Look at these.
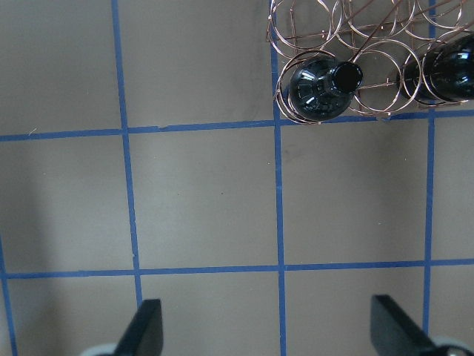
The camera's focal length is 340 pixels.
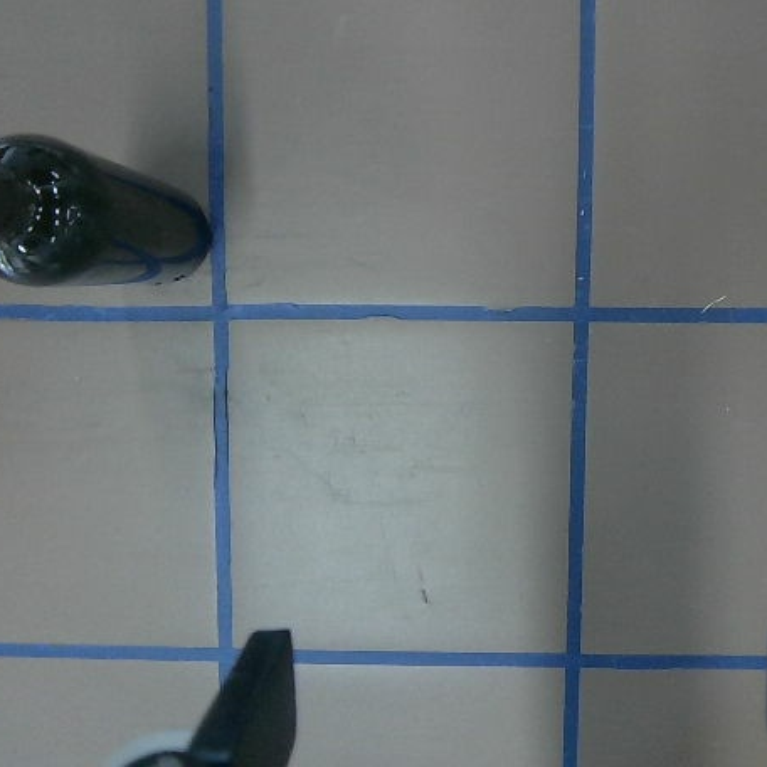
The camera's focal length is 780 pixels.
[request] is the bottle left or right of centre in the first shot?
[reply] Right.
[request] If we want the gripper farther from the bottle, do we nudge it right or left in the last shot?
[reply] Right.
